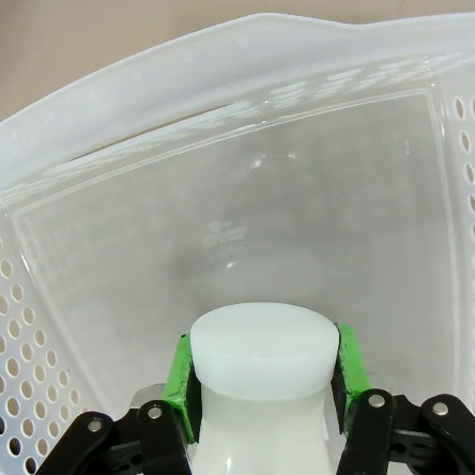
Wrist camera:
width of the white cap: 51 mm
